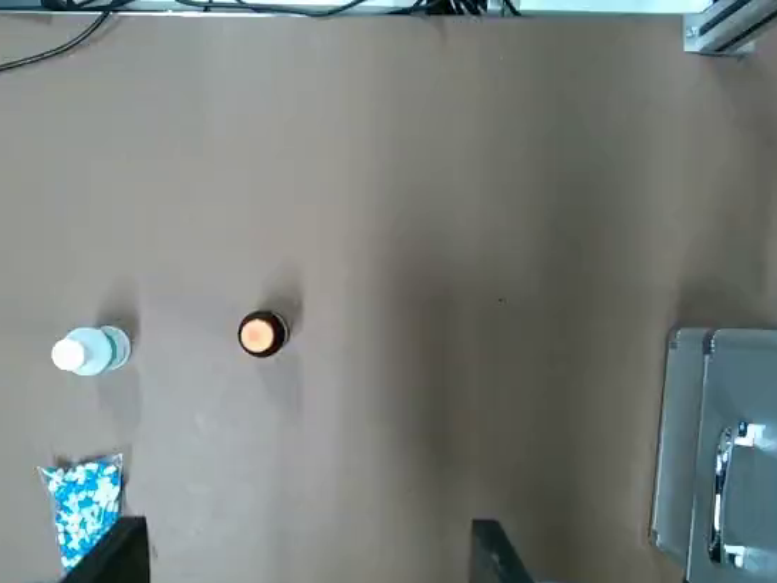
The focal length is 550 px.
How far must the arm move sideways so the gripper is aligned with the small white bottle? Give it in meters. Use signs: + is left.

0.229

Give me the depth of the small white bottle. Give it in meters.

0.503

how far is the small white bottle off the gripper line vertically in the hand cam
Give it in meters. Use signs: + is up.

0.004

